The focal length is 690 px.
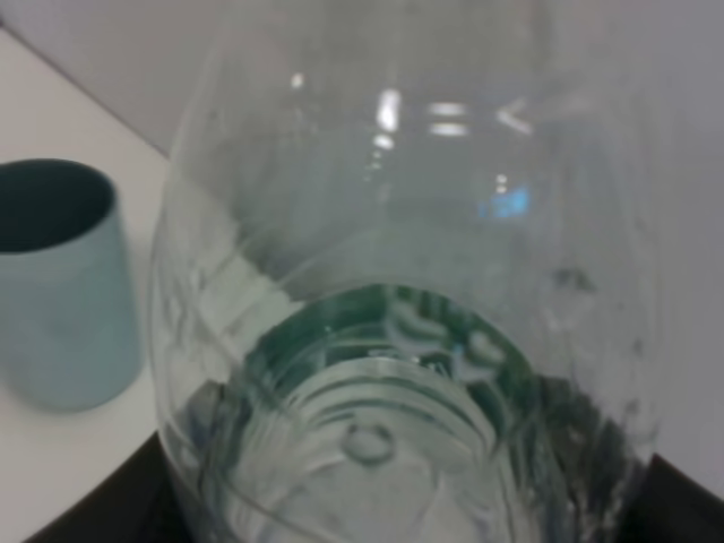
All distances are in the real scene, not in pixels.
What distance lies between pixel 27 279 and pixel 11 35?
0.429m

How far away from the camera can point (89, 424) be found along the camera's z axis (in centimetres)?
30.2

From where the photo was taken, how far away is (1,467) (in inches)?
10.98

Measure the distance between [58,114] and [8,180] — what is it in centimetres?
22.7

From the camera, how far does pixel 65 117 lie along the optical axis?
1.693ft

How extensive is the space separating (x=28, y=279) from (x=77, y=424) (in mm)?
73

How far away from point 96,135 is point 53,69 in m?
0.109

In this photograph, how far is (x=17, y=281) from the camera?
0.265 m

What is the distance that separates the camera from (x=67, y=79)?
559mm

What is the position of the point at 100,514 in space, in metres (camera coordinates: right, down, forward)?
(-0.034, 0.031, 0.089)

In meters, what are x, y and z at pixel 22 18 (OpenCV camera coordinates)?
(-0.276, -0.204, 0.560)

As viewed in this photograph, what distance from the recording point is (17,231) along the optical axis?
1.062 ft

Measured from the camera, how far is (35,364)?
0.971 ft

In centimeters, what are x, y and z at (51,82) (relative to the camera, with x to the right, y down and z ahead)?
(-24.9, -15.1, 55.3)

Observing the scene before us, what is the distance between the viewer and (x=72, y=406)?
30.7 centimetres

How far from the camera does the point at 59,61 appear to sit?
0.546 metres

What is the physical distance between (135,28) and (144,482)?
0.402m
